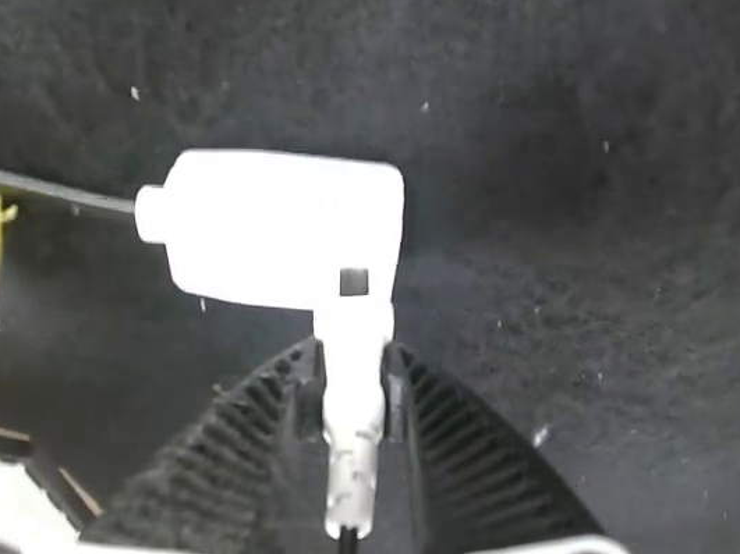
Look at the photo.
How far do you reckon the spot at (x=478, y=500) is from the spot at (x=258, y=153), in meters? It comes to 0.083 meters.
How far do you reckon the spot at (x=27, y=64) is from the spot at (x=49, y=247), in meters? It comes to 0.046 meters.
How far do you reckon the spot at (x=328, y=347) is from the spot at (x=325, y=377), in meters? It comes to 0.006 meters.
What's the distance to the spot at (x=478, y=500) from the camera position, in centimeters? I'd say 8.9 centimeters.
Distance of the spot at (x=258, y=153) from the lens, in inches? Around 5.3 inches.
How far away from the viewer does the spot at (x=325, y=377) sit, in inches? 5.0 inches.
